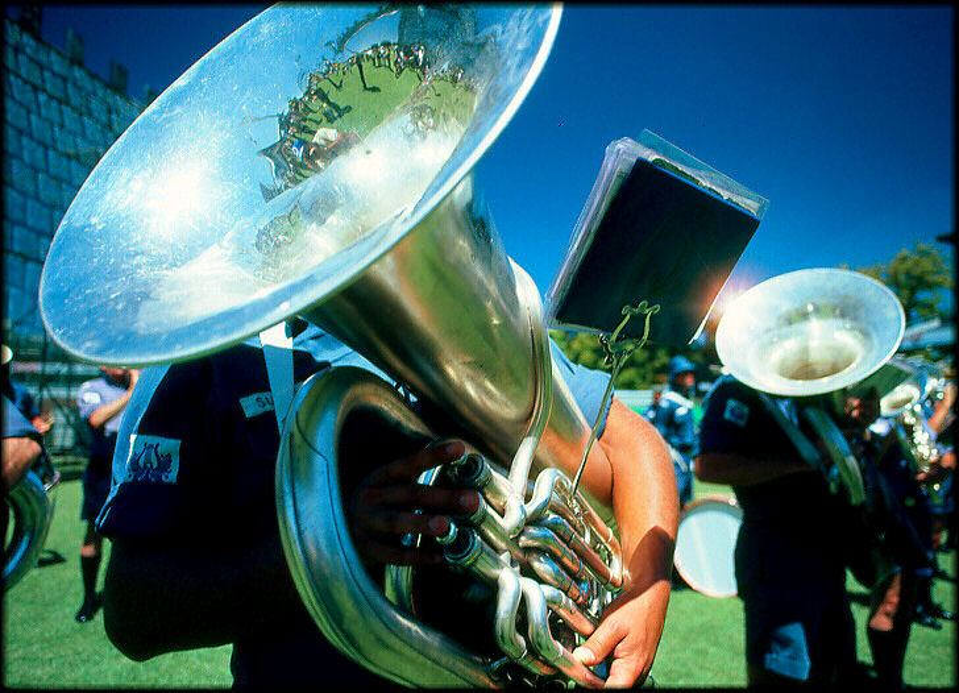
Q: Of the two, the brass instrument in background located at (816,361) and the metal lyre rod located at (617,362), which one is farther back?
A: The brass instrument in background
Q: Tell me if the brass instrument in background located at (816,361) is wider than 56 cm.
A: No
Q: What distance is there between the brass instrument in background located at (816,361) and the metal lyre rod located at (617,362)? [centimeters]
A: 107.7 cm
